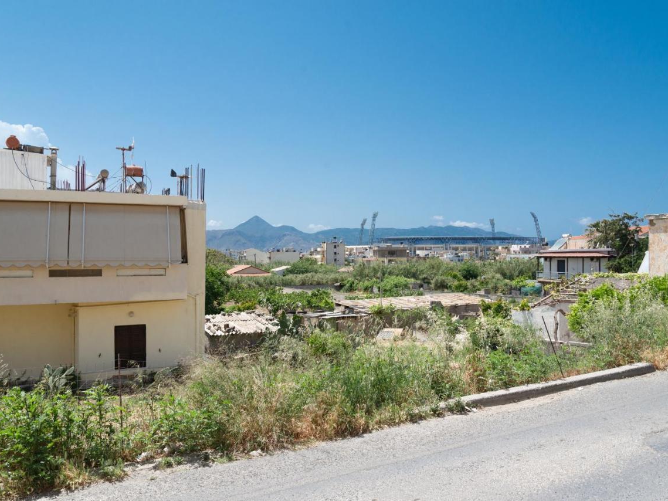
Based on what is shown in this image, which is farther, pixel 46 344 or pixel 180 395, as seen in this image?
pixel 46 344

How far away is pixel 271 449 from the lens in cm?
417

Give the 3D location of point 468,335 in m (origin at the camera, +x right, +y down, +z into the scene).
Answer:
(1.94, 1.23, 6.83)

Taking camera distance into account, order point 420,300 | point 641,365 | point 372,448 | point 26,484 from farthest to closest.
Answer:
point 420,300 > point 641,365 > point 372,448 > point 26,484

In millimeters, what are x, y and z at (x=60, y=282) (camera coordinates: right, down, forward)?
(-7140, 837, 12781)

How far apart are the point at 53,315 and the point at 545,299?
62.9ft

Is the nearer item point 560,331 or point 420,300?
point 560,331

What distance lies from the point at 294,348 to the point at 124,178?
11742mm

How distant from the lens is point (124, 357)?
538 inches

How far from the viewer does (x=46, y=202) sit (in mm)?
12722

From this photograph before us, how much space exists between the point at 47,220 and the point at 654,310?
13497mm

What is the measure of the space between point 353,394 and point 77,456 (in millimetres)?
2428

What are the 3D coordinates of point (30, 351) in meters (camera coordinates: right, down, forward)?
(-8.39, 2.80, 13.57)

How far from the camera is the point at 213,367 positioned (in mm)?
4899

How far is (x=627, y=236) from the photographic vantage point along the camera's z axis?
45.0m

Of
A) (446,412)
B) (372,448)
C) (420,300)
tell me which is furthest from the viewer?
(420,300)

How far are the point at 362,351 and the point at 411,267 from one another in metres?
71.5

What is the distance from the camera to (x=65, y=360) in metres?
13.9

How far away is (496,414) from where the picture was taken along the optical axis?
498 cm

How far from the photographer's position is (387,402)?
498 cm

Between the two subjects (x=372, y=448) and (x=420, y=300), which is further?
(x=420, y=300)

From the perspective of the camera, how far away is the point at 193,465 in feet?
12.8

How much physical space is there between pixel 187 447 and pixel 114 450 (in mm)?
558
